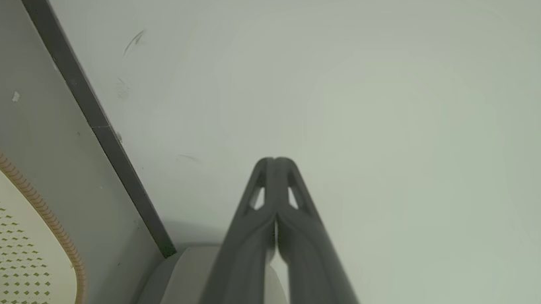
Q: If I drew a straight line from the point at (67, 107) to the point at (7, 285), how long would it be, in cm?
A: Straight line: 31.7 cm.
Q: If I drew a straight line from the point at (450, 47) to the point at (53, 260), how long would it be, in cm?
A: Straight line: 65.3 cm.
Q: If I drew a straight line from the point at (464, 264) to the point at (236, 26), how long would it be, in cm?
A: Straight line: 76.5 cm.
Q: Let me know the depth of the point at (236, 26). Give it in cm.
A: I'd say 52.1 cm.
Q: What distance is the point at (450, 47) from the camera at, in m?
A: It's about 0.498 m away.
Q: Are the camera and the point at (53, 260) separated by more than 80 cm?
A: Nope.
